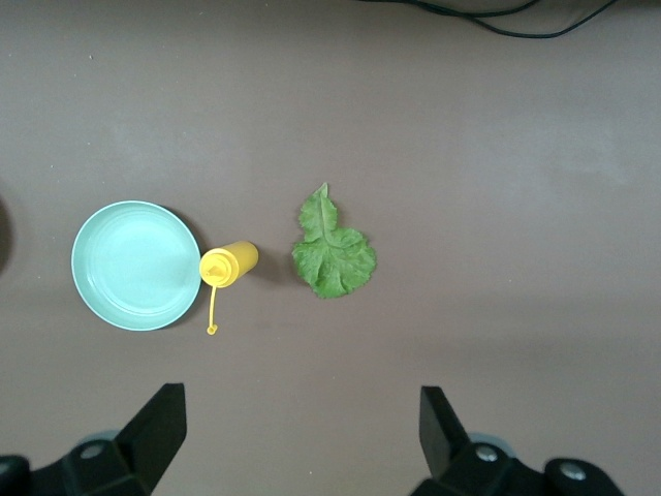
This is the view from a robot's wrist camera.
- how much further does the gripper need to advance to be level with the lettuce leaf
No need to be exact. Write numbers in words.
- forty-four centimetres
- fingertips to the yellow squeeze bottle, full move in tool frame pls
No need to be exact. Write numbers in words.
- eleven centimetres to the left, one centimetre up, thirty-one centimetres forward
- Compared with the jaws, is the lettuce leaf on the left or the right?
- right
